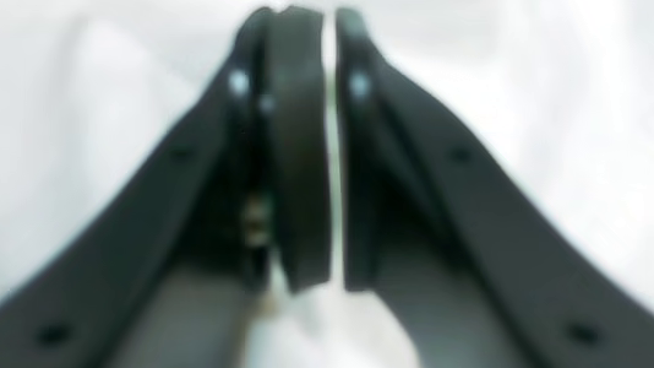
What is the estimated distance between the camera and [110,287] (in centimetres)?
6.7

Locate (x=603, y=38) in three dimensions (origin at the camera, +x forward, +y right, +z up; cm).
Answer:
(15.7, 6.6, 3.5)

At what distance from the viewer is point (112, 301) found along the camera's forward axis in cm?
6.5

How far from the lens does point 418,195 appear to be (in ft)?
0.275

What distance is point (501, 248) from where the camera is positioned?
0.071 metres

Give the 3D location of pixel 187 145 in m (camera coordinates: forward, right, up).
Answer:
(0.088, -0.018, 0.005)

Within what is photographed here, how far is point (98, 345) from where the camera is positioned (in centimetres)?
6.0

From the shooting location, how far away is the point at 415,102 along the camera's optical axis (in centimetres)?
9.4

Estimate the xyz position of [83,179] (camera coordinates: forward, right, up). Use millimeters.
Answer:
(116, -42, 1)

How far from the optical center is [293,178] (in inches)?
3.75

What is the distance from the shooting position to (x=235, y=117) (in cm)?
9.3

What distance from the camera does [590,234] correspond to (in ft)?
0.547

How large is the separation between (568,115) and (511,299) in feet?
0.343
